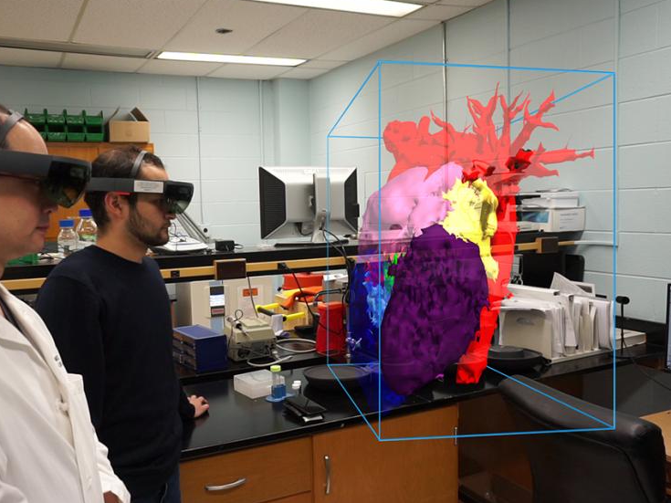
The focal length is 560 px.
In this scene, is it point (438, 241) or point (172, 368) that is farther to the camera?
point (172, 368)

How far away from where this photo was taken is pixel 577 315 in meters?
1.45

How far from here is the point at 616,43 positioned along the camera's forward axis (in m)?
2.96

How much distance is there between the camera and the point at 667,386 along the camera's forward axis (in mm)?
2636

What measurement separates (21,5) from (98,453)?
330 centimetres

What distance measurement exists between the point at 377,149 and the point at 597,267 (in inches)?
22.6

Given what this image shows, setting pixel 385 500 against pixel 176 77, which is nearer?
pixel 385 500

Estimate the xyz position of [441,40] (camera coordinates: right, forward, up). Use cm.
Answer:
(78, 420, 157)

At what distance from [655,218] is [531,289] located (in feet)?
6.28

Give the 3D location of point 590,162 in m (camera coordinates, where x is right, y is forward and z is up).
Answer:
(0.55, 1.24, 0.19)

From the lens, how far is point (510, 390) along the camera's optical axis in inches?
64.0

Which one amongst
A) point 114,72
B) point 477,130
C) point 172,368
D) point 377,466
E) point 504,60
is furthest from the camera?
point 114,72

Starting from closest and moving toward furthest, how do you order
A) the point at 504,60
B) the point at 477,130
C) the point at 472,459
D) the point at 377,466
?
1. the point at 477,130
2. the point at 377,466
3. the point at 472,459
4. the point at 504,60

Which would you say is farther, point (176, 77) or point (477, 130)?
point (176, 77)

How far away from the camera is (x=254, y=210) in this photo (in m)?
6.00

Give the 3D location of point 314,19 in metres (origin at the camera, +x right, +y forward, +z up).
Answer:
(-0.15, 3.94, 1.64)

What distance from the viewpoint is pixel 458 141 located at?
1256mm

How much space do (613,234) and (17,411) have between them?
129cm

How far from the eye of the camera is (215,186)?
5767 millimetres

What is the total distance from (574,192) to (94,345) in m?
1.15

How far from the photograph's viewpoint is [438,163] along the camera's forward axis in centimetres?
126

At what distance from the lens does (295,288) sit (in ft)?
9.78

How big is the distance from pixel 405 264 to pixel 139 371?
0.73 metres
